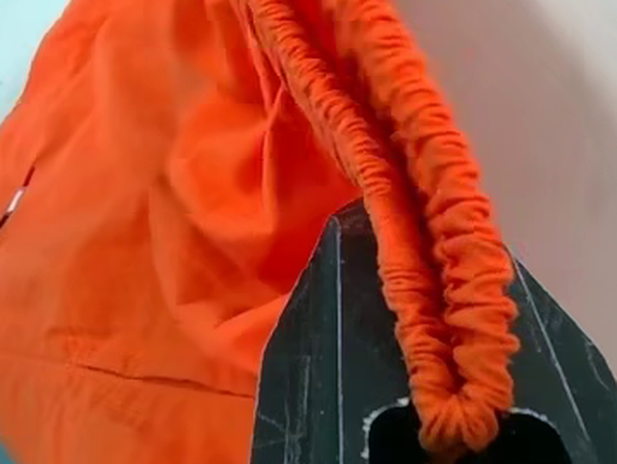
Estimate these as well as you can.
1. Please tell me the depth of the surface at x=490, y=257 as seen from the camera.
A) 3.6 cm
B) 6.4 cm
B)
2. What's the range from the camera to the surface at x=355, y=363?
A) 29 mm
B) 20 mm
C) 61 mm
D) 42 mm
C)
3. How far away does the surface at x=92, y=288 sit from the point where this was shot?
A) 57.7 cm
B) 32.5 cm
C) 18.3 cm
C)
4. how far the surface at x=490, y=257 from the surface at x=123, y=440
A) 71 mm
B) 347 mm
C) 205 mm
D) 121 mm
D)
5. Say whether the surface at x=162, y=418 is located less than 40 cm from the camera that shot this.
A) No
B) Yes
B)
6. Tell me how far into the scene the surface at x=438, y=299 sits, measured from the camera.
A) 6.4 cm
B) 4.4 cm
A)
